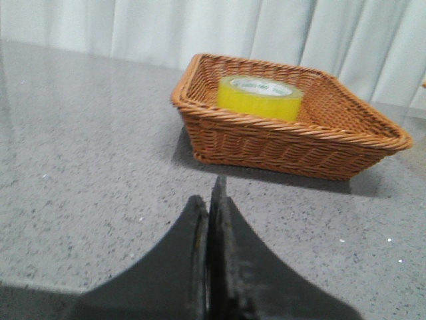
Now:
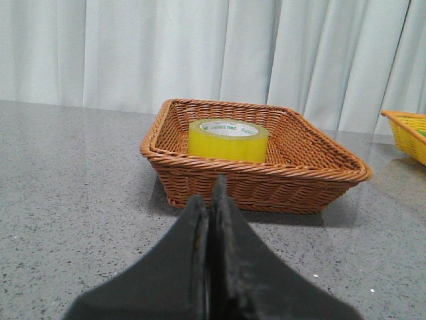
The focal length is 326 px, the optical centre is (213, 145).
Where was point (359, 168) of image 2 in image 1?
[399, 136]
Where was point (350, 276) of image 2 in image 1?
[378, 245]
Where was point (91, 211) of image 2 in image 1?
[118, 157]
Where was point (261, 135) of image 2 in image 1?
[294, 96]
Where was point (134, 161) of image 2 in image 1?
[161, 114]
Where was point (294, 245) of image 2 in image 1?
[321, 209]
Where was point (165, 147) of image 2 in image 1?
[195, 99]
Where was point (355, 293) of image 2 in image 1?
[383, 262]
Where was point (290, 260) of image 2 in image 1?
[316, 223]
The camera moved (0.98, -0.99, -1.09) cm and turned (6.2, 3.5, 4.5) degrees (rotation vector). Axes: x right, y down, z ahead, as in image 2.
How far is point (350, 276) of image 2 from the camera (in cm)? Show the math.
In image 1: (378, 245)
Lens distortion: small
Corrected for the turn = (378, 245) rotated by (-6.2, -3.5, -4.5) degrees = (368, 269)
Shift in x = 368 - 350 = 18 px
Pixels from centre = 368 - 213 = 155 px
Depth = (focal length * move right - pixels from centre * move ahead) / shift = (326 * 0.98 - 155 * (-1.09)) / 18 = (319.48 - (-168.95)) / 18 = 488.43 / 18 = 27.1 cm
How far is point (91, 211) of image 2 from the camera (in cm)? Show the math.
In image 1: (118, 157)
Lens distortion: small
Corrected for the turn = (118, 157) rotated by (-6.2, -3.5, -4.5) degrees = (97, 202)
Shift in y = 202 - 211 = -9 px, too small to triangulate
Depth ≈ 33.2 cm
